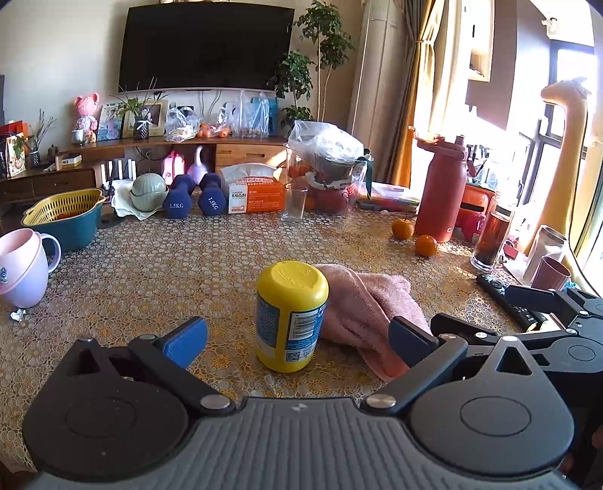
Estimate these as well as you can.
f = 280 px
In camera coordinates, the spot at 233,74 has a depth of 62.7 inches.
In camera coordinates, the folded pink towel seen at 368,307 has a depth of 10.7 inches.
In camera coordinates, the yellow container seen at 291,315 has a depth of 8.9 inches.
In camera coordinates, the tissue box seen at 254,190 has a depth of 24.1 inches.
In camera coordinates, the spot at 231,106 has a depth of 69.0 inches.
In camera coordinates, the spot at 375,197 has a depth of 29.6 inches.
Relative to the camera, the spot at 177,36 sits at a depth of 53.0 inches.
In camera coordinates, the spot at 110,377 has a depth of 2.3 inches.
